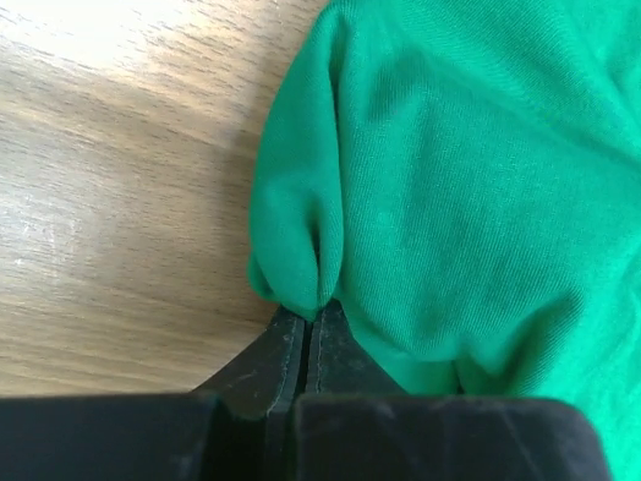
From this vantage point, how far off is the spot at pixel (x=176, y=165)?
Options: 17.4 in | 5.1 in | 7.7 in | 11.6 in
5.1 in
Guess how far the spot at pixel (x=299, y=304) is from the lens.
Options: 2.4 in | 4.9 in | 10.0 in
4.9 in
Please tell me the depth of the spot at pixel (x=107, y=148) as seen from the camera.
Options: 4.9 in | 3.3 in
4.9 in
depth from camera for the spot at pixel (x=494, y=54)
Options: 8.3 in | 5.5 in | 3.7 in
5.5 in
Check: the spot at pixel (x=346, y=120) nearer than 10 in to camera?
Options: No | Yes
Yes
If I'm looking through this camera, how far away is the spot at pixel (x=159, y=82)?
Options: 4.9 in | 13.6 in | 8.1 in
4.9 in
